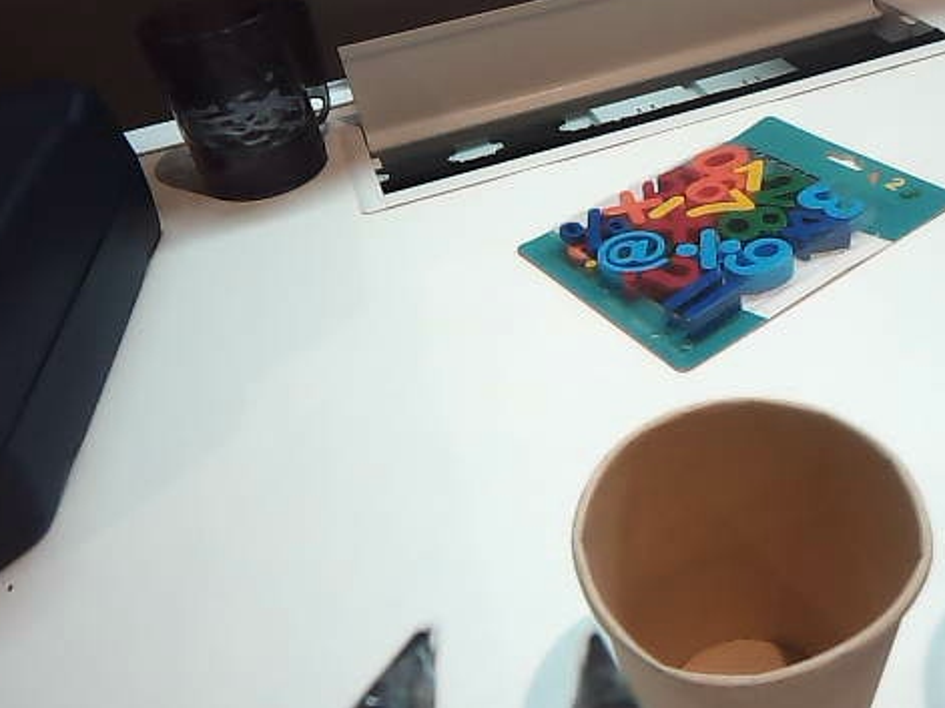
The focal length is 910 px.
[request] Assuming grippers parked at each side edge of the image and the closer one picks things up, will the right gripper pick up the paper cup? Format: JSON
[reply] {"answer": "yes"}
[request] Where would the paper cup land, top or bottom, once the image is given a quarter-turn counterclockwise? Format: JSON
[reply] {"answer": "top"}
